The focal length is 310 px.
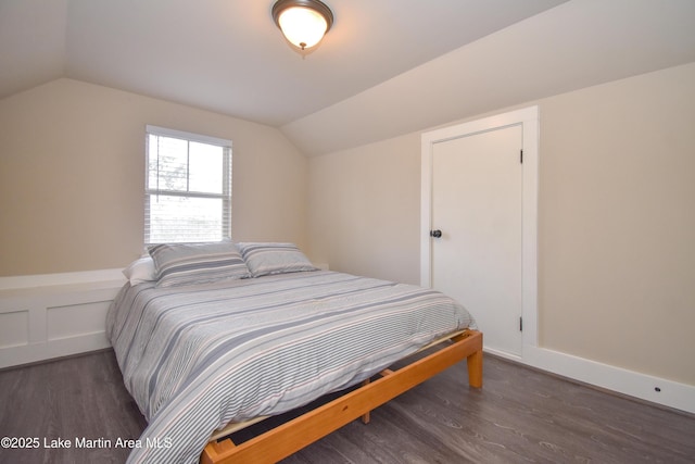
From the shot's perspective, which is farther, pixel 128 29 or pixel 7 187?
pixel 7 187

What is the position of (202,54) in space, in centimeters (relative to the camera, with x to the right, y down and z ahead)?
(-105, -129, 226)

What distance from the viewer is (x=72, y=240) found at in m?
2.68

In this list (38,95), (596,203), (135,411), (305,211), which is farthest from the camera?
(305,211)

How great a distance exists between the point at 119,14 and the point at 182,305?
1.74m

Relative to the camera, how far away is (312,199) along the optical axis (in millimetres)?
4277

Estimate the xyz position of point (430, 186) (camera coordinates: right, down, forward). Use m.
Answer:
(0.80, -0.44, 2.99)

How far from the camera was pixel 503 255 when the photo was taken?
2535mm

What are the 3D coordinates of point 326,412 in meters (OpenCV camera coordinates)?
(-0.09, 0.74, 1.27)

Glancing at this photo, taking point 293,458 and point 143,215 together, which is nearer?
point 293,458

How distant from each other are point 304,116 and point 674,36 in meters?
2.96

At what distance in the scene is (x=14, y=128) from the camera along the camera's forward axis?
2438mm

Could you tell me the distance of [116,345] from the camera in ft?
6.98

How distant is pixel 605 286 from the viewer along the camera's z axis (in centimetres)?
206

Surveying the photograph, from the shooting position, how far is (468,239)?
2.75 m

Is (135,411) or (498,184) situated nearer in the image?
(135,411)

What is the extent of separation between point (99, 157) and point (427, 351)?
330 cm

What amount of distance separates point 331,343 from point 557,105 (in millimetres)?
2288

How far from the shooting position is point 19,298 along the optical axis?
2244 mm

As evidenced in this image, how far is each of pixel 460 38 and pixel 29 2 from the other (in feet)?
8.01

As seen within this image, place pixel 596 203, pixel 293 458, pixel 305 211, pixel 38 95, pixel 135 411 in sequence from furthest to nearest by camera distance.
pixel 305 211
pixel 38 95
pixel 596 203
pixel 135 411
pixel 293 458

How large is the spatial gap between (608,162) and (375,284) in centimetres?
175

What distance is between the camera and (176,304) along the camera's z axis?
5.75ft
